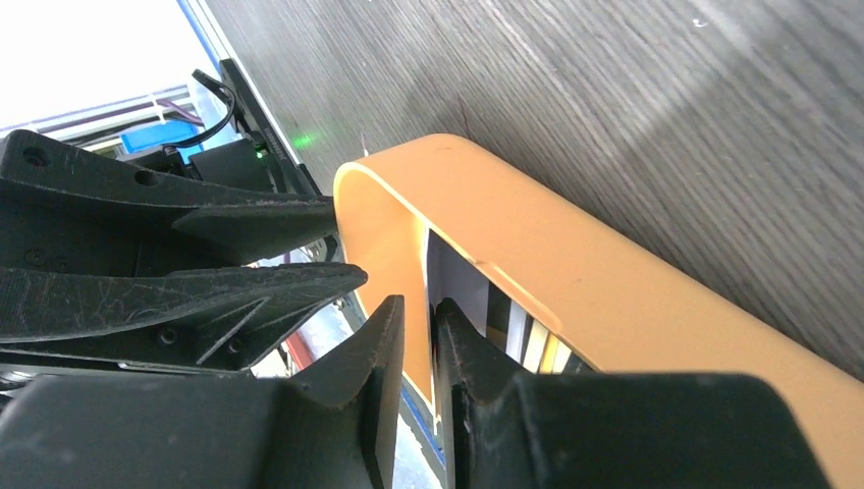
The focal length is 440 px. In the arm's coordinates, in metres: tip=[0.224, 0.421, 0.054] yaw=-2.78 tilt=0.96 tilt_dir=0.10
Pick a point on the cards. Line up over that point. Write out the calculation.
Cards: at (455, 280)
Where the gripper would land: (461, 281)
Gap right in the picture ≈ -0.001 m
Gap up in the picture ≈ -0.001 m
Picture right, in the arm's axes = (cos(yaw), sin(yaw)) = (cos(-2.78), sin(-2.78)) = (-0.935, -0.354)
Picture up, in the arm's axes = (-sin(yaw), cos(yaw)) = (0.354, -0.935)
Move = gap right * picture right + gap up * picture up = -0.001 * (-0.935, -0.354) + (-0.001) * (0.354, -0.935) = (0.001, 0.001) m
Target = tip + move = (0.224, 0.421) + (0.001, 0.001) = (0.225, 0.422) m
Distance to move = sqrt(0.001^2 + 0.001^2) = 0.001 m
Lined up before moving (within 0.02 m)? 0.001 < 0.02, so yes
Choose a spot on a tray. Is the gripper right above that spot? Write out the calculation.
Tray: at (530, 255)
Where the gripper would land: (461, 281)
Gap right in the picture ≈ 0.036 m
Gap up in the picture ≈ 0.040 m
Picture right, in the arm's axes = (cos(yaw), sin(yaw)) = (cos(-2.78), sin(-2.78)) = (-0.935, -0.354)
Picture up, in the arm's axes = (-sin(yaw), cos(yaw)) = (0.354, -0.935)
Move = gap right * picture right + gap up * picture up = 0.036 * (-0.935, -0.354) + 0.040 * (0.354, -0.935) = (-0.020, -0.050) m
Target = tip + move = (0.224, 0.421) + (-0.020, -0.050) = (0.204, 0.371) m
Distance to move = sqrt((-0.020)^2 + (-0.050)^2) = 0.054 m
Lined up (within 0.02 m)? 0.054 >= 0.02, so no
